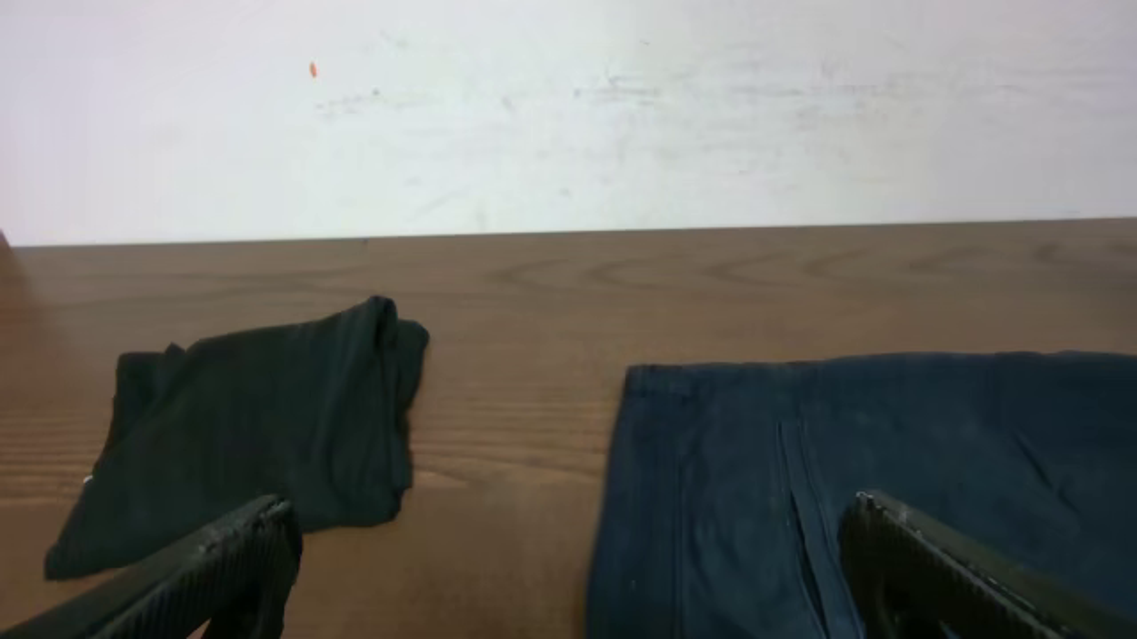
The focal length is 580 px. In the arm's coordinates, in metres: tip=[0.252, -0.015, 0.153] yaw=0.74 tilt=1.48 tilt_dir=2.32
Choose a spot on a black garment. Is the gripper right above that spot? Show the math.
Black garment: at (258, 414)
Where the gripper would land: below the picture
Gap right in the picture ≈ -0.185 m
Gap up in the picture ≈ 0.196 m
Picture right, in the arm's axes = (cos(yaw), sin(yaw)) = (cos(0.74), sin(0.74)) = (0.738, 0.674)
Picture up, in the arm's axes = (-sin(yaw), cos(yaw)) = (-0.674, 0.738)
Move = gap right · picture right + gap up · picture up = -0.185 · (0.738, 0.674) + 0.196 · (-0.674, 0.738) = (-0.269, 0.020) m
New position = tip + move = (0.252, -0.015) + (-0.269, 0.020) = (-0.017, 0.005) m
Length of the move = √((-0.269)² + 0.020²) = 0.270 m
Lined up (within 0.02 m)? 0.270 ≥ 0.02, so no
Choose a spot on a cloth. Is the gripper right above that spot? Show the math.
Cloth: at (988, 435)
Where the gripper would land: below the picture
Gap right in the picture ≈ 0.247 m
Gap up in the picture ≈ 0.193 m
Picture right, in the arm's axes = (cos(yaw), sin(yaw)) = (cos(0.74), sin(0.74)) = (0.738, 0.674)
Picture up, in the arm's axes = (-sin(yaw), cos(yaw)) = (-0.674, 0.738)
Move = gap right · picture right + gap up · picture up = 0.247 · (0.738, 0.674) + 0.193 · (-0.674, 0.738) = (0.052, 0.309) m
New position = tip + move = (0.252, -0.015) + (0.052, 0.309) = (0.304, 0.294) m
Length of the move = √(0.052² + 0.309²) = 0.313 m
Lined up (within 0.02 m)? 0.313 ≥ 0.02, so no
